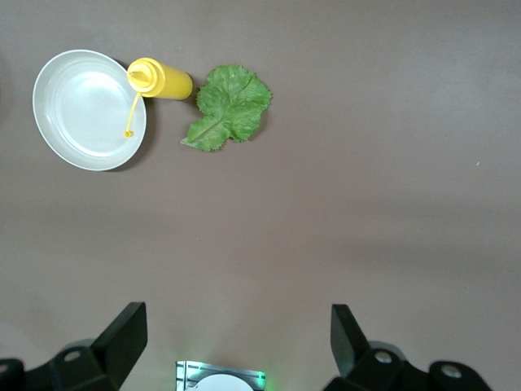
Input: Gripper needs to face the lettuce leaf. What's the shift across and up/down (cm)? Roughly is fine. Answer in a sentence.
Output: Shift 5 cm to the left and 16 cm up.
